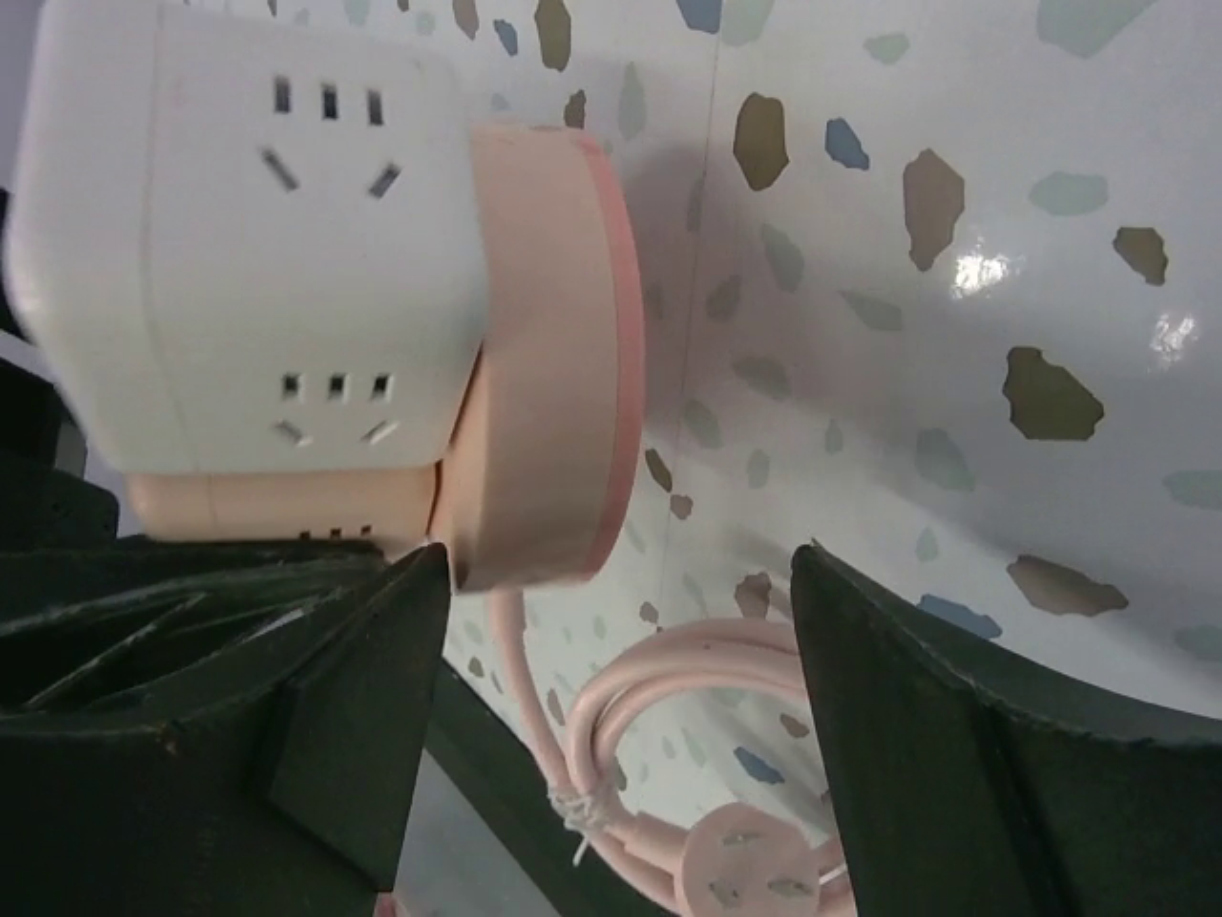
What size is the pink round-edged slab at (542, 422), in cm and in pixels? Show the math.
Actual span ≈ 8.7 cm
Edges: (524, 587), (574, 133)
Span in pixels = sqrt((574 - 524)^2 + (587 - 133)^2) = 457 px
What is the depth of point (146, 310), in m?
0.096
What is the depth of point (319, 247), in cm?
10.2
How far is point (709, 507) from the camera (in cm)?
21.3
